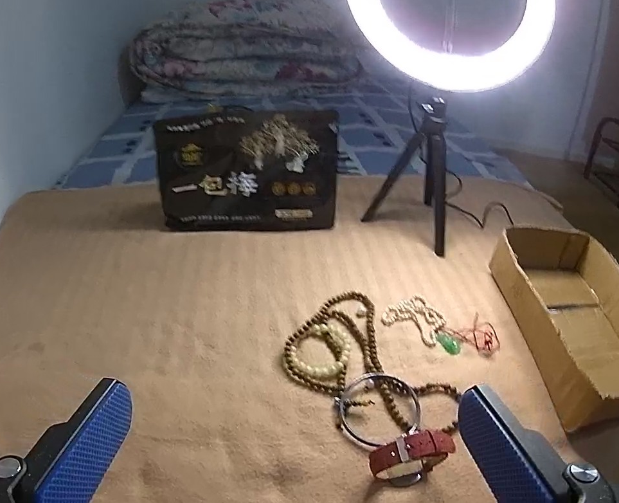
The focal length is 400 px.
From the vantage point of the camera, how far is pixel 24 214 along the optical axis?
1.682 feet

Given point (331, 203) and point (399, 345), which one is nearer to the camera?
point (399, 345)

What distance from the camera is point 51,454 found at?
0.07 m

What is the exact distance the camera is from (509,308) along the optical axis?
0.42 meters

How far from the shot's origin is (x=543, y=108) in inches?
69.77

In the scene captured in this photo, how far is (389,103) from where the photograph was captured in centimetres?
119.2

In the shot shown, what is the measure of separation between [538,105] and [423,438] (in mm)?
2115

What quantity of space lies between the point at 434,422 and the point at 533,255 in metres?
0.29

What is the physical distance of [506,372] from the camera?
13.70 inches

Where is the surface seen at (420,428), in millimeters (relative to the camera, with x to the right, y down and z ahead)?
(94, 146, 299)

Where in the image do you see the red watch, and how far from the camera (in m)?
[412, 452], 0.234 m

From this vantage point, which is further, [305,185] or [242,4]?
[242,4]

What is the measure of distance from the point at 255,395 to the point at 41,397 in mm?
205

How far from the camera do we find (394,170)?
52.6 centimetres

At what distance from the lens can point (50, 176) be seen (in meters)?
0.66

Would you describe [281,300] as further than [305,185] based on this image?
No

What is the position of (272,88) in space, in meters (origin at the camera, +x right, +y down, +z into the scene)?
(-0.107, -0.497, 1.132)

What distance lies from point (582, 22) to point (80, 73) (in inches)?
88.47
